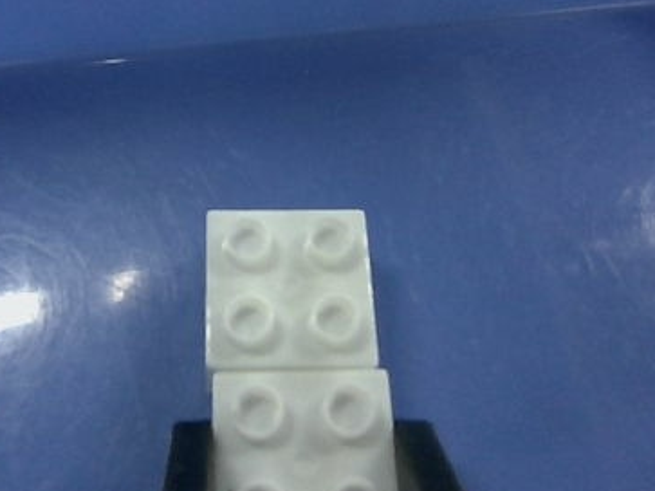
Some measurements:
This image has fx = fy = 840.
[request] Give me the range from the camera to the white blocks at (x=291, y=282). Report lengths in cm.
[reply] 16.1 cm.
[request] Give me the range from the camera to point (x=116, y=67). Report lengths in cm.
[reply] 20.1 cm.
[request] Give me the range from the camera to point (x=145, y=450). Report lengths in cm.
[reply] 16.5 cm.
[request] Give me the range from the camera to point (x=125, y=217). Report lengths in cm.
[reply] 18.5 cm.
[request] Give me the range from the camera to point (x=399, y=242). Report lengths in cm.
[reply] 18.9 cm.
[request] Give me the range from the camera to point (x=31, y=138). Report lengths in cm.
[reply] 19.1 cm.
